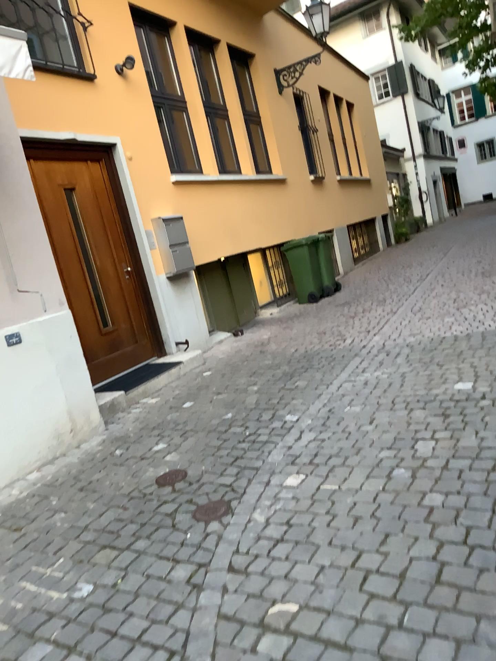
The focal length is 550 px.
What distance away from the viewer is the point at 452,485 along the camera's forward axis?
2430mm

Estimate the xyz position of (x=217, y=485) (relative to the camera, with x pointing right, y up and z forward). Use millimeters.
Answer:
(-165, -898, 3033)

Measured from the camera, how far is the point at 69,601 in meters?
2.25

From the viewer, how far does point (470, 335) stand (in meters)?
4.64

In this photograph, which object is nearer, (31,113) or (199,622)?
(199,622)

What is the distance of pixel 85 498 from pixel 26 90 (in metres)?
3.72

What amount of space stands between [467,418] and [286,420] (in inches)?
48.4

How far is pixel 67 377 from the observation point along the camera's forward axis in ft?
13.3

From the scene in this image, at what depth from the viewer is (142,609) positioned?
2117 millimetres

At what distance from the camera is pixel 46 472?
362 centimetres

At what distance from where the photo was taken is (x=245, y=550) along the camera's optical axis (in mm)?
2355

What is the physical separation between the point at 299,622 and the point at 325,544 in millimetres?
428

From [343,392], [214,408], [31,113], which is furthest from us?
[31,113]

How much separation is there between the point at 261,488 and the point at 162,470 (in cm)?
75

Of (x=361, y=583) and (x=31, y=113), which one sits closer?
(x=361, y=583)

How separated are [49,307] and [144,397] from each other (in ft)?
4.51

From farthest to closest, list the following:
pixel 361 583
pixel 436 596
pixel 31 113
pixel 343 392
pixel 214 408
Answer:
pixel 31 113, pixel 214 408, pixel 343 392, pixel 361 583, pixel 436 596

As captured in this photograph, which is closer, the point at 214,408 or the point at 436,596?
the point at 436,596

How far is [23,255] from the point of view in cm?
388

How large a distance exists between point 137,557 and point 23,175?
2.83 meters

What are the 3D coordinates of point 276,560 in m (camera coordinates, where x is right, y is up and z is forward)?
(0.12, -0.97, 2.23)

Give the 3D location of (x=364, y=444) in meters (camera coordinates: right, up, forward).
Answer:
(0.67, -0.69, 3.11)

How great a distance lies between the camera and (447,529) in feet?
7.02
